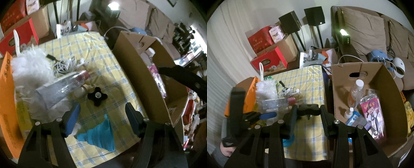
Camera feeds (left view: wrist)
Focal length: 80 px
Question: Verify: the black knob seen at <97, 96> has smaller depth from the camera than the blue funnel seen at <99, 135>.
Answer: No.

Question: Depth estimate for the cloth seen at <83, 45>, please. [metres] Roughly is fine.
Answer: 0.24 metres.

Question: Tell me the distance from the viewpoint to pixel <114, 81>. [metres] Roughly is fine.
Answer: 0.21 metres.

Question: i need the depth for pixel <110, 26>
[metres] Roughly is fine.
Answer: 0.42 metres.

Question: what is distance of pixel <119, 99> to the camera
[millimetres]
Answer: 193 millimetres.

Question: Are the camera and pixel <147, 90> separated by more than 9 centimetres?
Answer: Yes.

